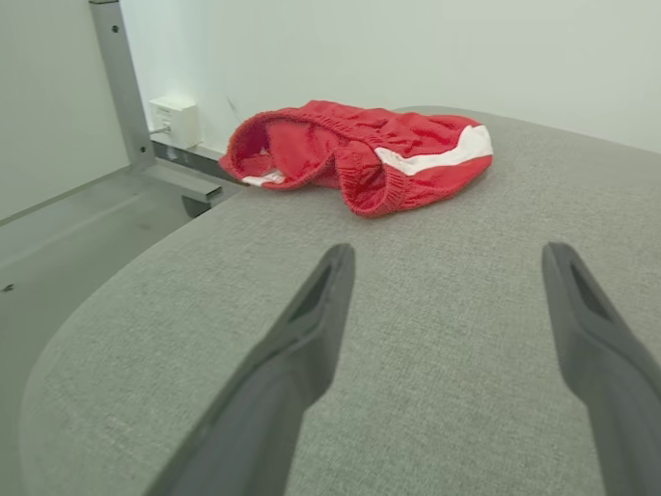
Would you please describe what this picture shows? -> A red piece of clothing with a white stripe lies crumpled on a grey surface near a white wall, with two dark gripper fingers in the foreground.
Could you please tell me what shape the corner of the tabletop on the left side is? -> The corner of the tabletop is rounded.
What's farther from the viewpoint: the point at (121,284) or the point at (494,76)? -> point at (494,76)
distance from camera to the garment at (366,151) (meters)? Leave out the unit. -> 0.351
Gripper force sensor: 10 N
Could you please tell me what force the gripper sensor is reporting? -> The gripper force sensor is reporting 10 N.
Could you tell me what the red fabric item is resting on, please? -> On the grey tabletop
